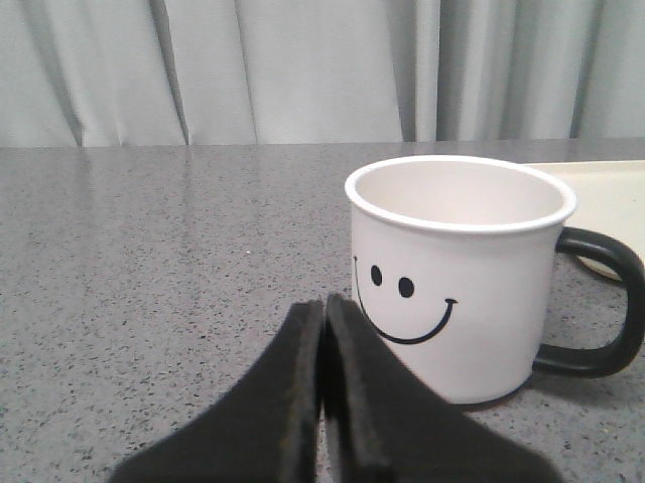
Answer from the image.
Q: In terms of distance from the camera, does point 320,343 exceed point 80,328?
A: no
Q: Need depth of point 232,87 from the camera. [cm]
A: 60.8 cm
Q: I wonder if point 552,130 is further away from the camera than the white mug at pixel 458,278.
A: yes
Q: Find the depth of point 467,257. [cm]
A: 17.6 cm
